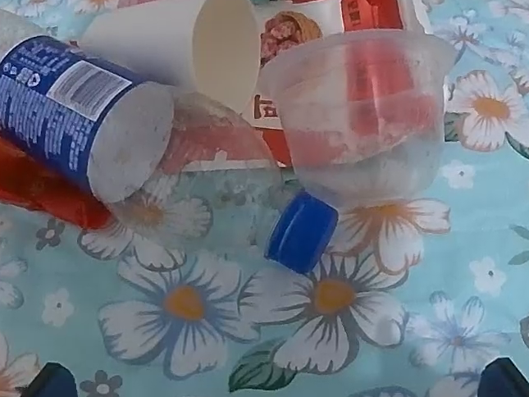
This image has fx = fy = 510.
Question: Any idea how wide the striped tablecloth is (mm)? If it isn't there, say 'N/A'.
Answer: N/A

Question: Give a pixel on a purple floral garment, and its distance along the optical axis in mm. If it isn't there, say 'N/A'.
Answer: N/A

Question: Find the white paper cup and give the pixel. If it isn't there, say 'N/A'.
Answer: x=187, y=38

